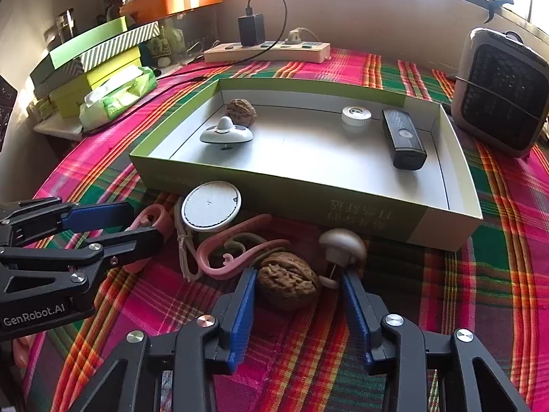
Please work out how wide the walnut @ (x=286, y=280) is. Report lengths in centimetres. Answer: roughly 3.0cm
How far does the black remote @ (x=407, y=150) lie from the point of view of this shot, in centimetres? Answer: I'd say 16.3cm.
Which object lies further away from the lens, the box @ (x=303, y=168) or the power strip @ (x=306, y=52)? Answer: The power strip lies farther out.
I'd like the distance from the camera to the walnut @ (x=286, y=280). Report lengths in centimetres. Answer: I'd say 10.8cm.
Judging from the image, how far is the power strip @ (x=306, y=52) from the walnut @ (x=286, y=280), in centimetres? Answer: Close to 39.5cm.
